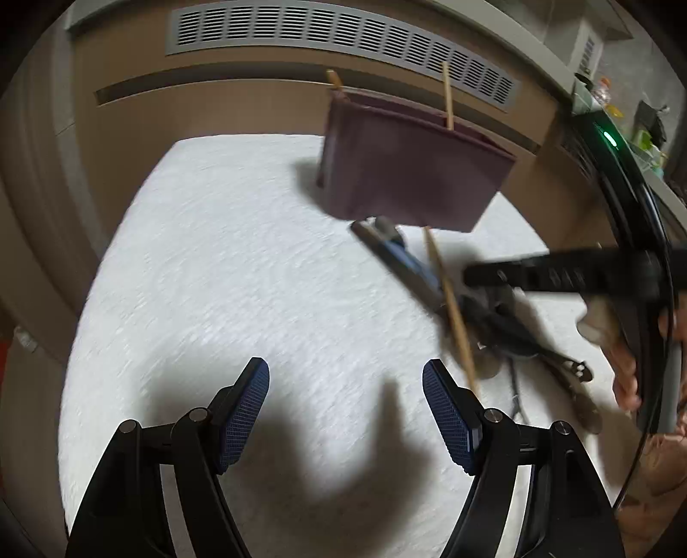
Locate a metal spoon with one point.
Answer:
[588,412]

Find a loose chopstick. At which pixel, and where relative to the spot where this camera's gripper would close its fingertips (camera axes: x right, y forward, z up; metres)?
[451,309], offset (0.074, 0.041, 0.021)

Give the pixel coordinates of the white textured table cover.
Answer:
(214,279)

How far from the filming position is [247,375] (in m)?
0.10

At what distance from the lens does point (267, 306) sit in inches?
6.41

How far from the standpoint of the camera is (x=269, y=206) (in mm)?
227

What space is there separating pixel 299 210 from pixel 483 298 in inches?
7.20

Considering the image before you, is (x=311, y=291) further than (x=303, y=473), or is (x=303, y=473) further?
(x=311, y=291)

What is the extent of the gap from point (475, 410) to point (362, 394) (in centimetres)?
7.6

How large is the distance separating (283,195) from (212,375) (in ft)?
0.60

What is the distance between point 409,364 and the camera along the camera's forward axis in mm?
159

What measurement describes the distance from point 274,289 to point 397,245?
10.6cm

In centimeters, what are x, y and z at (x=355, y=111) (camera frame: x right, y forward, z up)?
(0.8, 15.6, 12.6)

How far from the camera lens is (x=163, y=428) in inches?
2.58

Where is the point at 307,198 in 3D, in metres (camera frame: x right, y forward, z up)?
(-0.036, 0.247, 0.091)

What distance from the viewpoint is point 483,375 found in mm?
160

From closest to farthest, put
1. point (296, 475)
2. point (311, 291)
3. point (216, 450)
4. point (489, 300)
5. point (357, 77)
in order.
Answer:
1. point (216, 450)
2. point (296, 475)
3. point (311, 291)
4. point (489, 300)
5. point (357, 77)

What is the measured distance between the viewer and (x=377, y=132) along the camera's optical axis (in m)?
0.17

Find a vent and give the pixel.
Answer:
(300, 34)

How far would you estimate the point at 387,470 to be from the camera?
0.11m

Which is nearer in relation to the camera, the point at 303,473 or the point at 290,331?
the point at 303,473

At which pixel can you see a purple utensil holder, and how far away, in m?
[411, 171], 0.202 m
